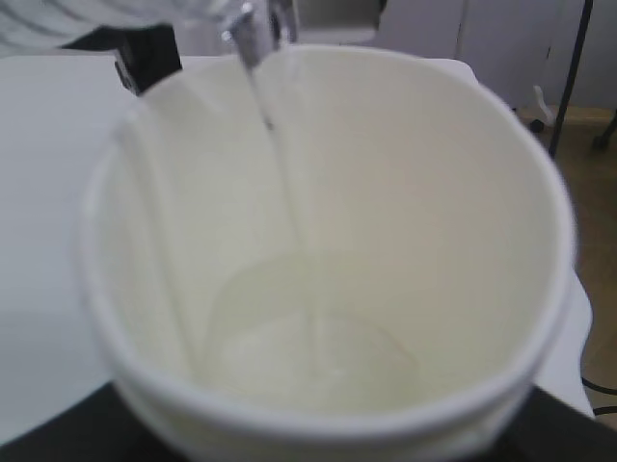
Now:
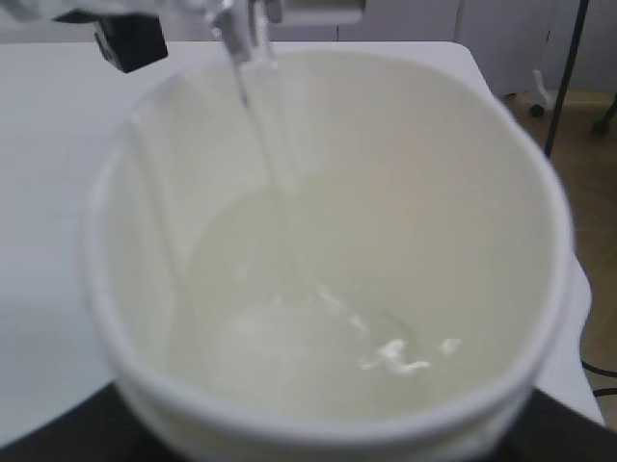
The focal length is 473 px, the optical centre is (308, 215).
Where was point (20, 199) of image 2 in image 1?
[23, 207]
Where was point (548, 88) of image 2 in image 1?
[548, 103]
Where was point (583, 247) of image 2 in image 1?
[584, 263]
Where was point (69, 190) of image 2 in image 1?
[72, 198]
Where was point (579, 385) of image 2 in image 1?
[579, 402]
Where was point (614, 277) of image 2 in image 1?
[614, 293]
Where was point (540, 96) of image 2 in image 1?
[540, 112]
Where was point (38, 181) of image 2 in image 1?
[40, 189]
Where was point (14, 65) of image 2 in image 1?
[20, 74]
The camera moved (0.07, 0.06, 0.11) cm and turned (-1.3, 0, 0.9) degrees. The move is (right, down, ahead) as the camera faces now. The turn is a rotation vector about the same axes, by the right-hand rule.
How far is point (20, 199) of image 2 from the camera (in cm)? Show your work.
Same point in image 1: (23, 207)
Lens distortion: small
With the camera's turn undone = (23, 207) rotated by (1.3, 0, -0.9) degrees = (23, 201)
Shift in x = 23 - 20 = 3 px, too small to triangulate
Depth: about 34.4 cm
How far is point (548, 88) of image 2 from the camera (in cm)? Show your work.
Same point in image 1: (548, 103)
Lens distortion: small
With the camera's turn undone = (548, 103) rotated by (1.3, 0, -0.9) degrees = (547, 88)
Shift in x = 547 - 548 = -1 px, too small to triangulate
Depth: about 152.7 cm
